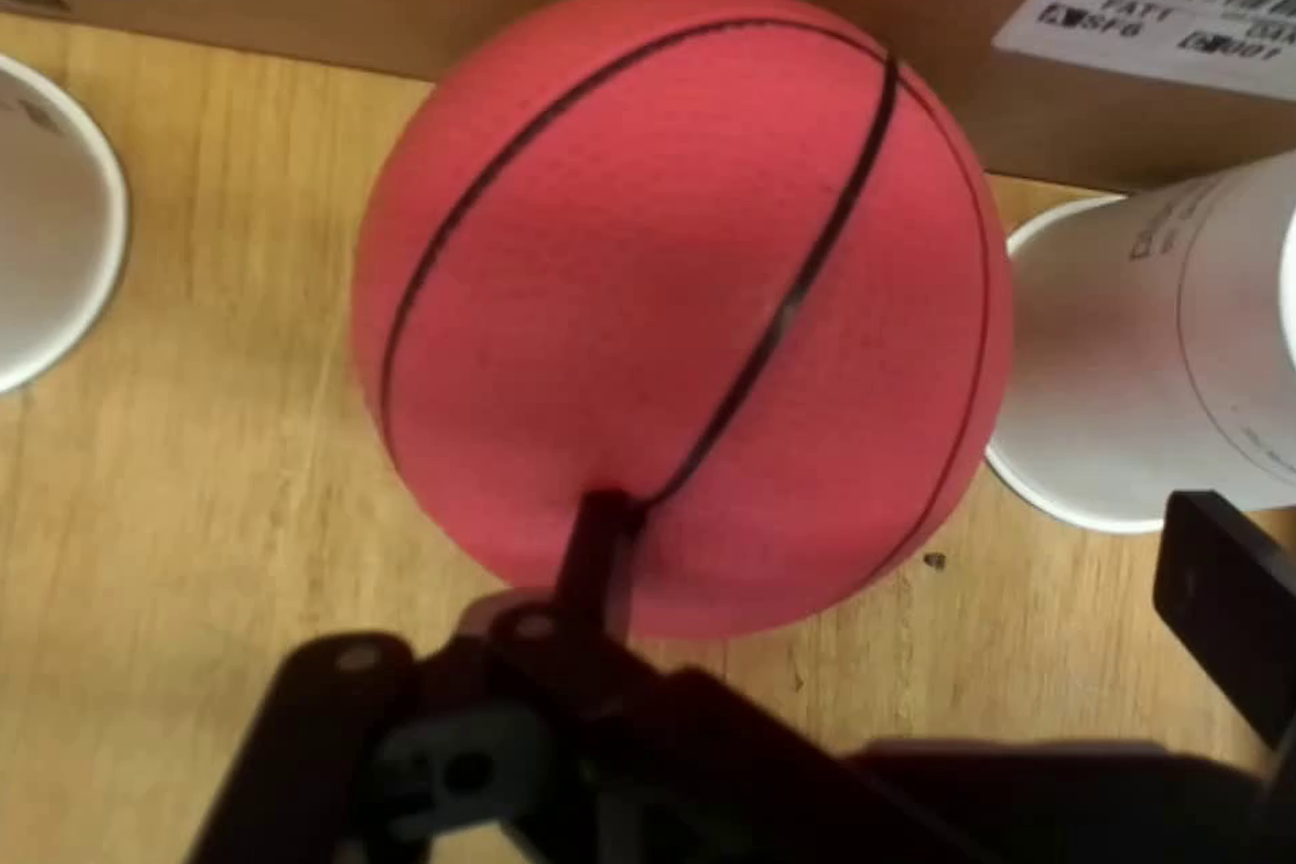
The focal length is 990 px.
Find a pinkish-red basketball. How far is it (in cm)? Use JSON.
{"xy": [683, 287], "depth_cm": 14.0}
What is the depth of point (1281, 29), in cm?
15.9
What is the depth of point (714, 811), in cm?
8.1
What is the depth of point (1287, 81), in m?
0.18
